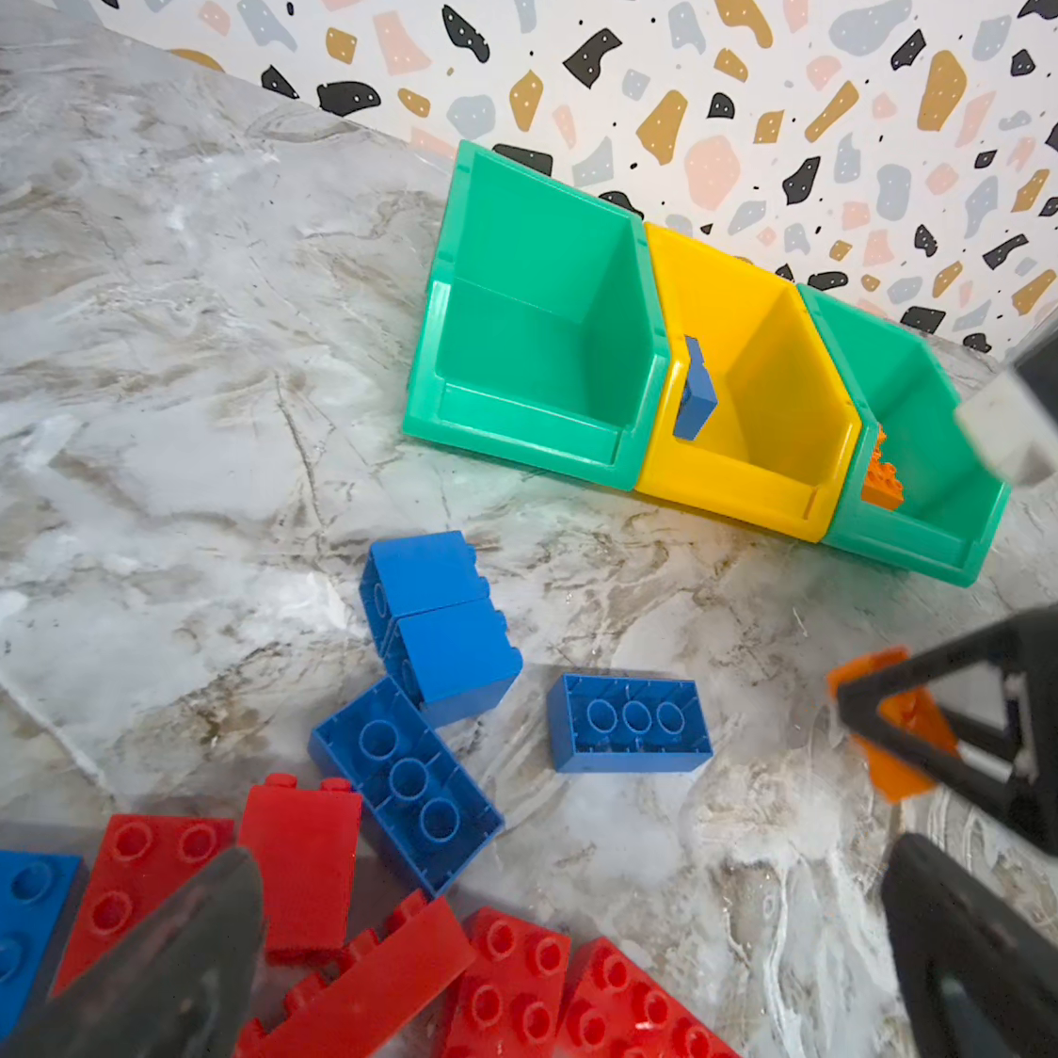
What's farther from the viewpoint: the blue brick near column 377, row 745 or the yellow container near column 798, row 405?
the yellow container

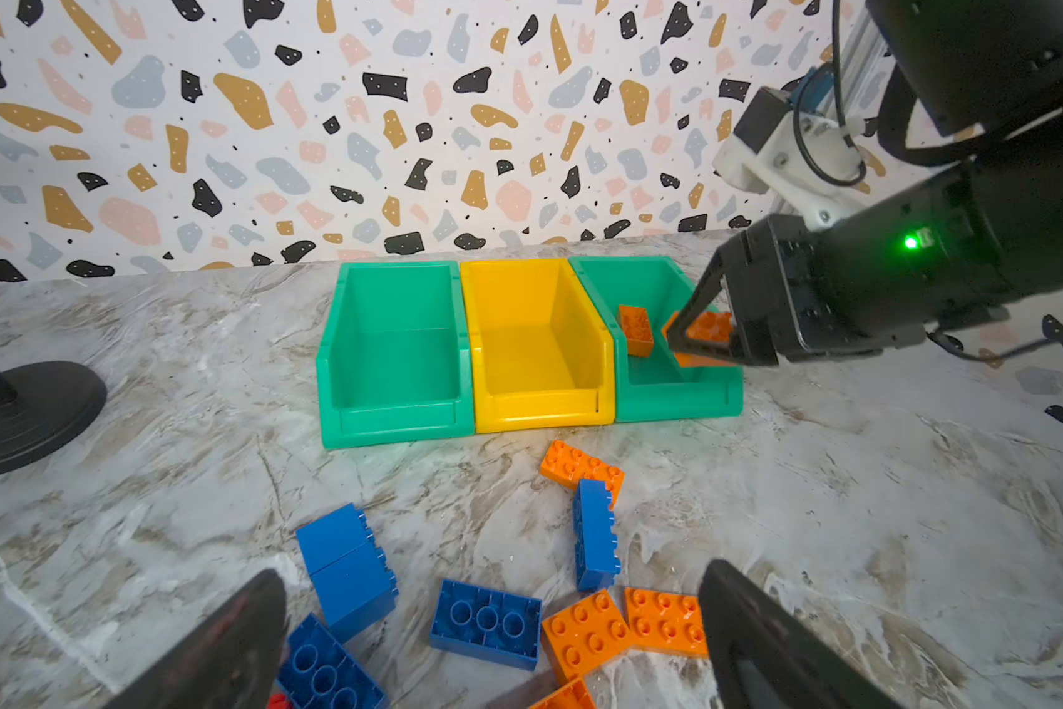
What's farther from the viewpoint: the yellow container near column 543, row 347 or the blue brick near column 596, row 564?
the yellow container

